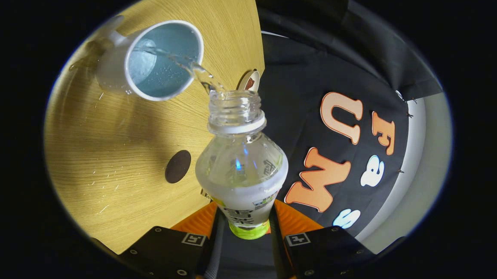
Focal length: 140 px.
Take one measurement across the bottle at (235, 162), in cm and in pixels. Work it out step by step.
True size ≈ 5.5 cm
Endpoints: (200, 155), (286, 173)
Size in pixels = √((286 - 200)² + (173 - 155)²) = 88 px
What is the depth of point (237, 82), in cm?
46.4
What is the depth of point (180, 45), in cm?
9.8
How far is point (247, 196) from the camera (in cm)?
7.2
